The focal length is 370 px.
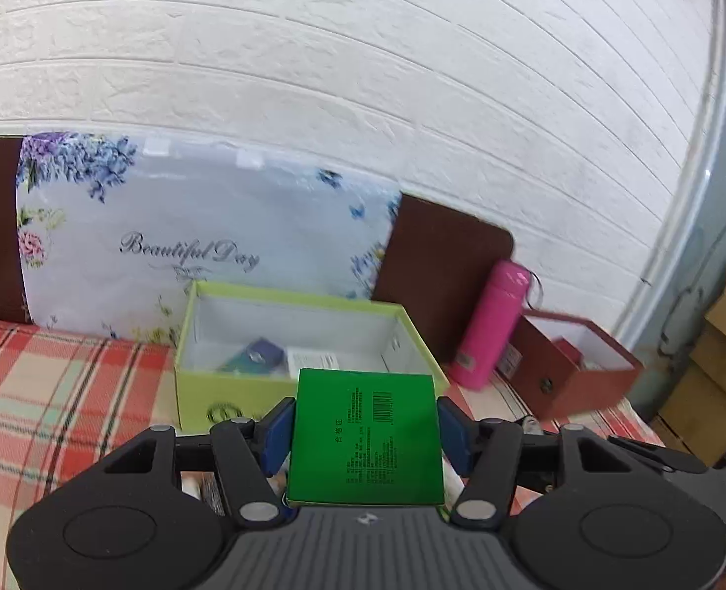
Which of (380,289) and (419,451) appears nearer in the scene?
(419,451)

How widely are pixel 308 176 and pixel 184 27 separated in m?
0.239

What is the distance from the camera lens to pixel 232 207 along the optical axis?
388 millimetres

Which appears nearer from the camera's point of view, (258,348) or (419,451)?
(419,451)

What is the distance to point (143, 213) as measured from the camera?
0.355m

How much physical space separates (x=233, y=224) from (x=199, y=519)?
384 millimetres

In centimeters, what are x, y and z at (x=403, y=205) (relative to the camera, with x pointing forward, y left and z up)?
(45.0, -5.0, 11.3)

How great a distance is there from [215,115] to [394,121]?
212 mm

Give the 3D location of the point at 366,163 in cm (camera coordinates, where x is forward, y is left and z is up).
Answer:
(43.4, -0.5, 16.2)

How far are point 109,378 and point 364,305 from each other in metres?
0.338

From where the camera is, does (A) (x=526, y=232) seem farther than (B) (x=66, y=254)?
Yes

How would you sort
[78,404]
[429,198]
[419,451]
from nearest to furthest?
[419,451] → [78,404] → [429,198]

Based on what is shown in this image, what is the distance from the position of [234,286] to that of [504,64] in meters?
0.466

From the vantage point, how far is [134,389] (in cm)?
34.2

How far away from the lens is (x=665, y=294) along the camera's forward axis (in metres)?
0.769

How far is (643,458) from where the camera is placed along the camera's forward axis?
0.177m

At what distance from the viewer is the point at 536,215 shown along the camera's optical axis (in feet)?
1.781

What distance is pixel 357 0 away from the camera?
327mm

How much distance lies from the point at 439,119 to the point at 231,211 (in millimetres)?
281

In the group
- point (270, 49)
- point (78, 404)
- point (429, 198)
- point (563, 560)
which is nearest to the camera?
point (563, 560)

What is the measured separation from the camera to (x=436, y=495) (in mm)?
111

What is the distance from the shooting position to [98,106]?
298 millimetres

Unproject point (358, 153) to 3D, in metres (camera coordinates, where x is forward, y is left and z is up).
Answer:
(0.425, 0.006, 0.172)
